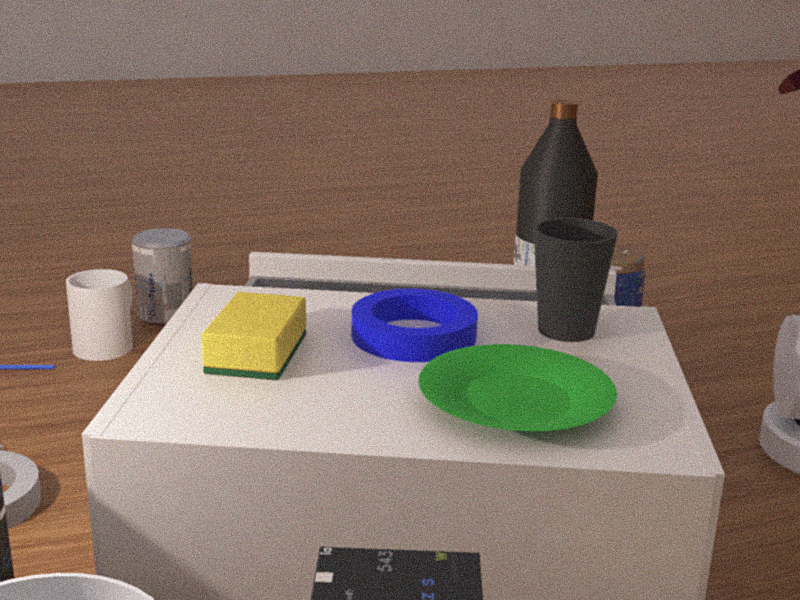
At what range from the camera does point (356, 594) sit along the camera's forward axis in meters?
0.47

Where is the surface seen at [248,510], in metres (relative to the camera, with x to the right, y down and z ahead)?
(-0.108, 0.150, 0.728)

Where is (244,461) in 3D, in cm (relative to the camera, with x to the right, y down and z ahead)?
(-10.9, 11.3, 71.4)

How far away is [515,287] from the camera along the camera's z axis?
1129 millimetres

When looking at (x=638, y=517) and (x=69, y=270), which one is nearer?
(x=638, y=517)

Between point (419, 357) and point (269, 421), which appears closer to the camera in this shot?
point (269, 421)

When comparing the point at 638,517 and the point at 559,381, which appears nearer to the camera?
the point at 638,517

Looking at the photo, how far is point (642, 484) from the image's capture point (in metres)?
0.69

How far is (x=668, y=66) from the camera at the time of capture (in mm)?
3605

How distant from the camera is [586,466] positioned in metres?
0.70

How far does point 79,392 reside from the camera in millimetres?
1131

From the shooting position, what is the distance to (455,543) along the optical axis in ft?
2.38

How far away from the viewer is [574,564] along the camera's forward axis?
722mm

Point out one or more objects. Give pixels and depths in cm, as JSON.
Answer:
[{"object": "sponge", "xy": [254, 336], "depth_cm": 80.0}]

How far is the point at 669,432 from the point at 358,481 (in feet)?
0.75

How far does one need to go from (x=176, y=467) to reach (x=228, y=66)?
102.48 inches

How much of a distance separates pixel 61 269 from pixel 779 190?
1.37 meters

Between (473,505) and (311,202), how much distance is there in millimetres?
1218
